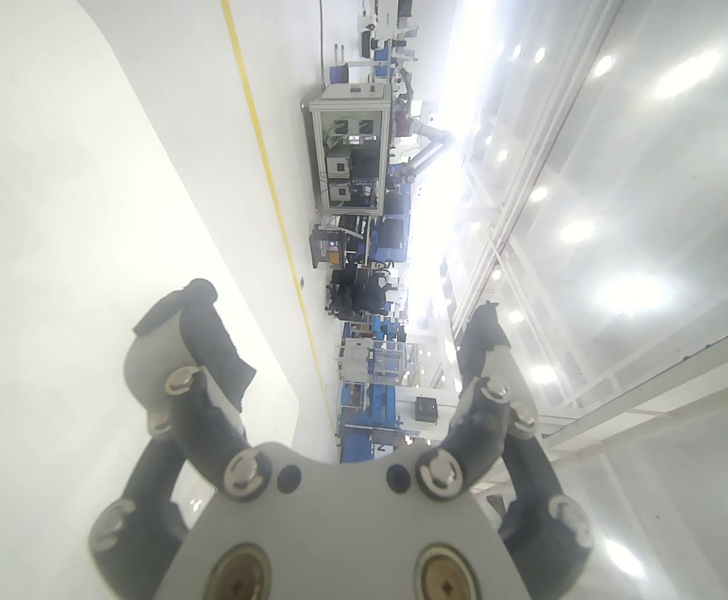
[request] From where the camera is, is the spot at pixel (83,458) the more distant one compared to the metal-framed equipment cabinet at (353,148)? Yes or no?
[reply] No
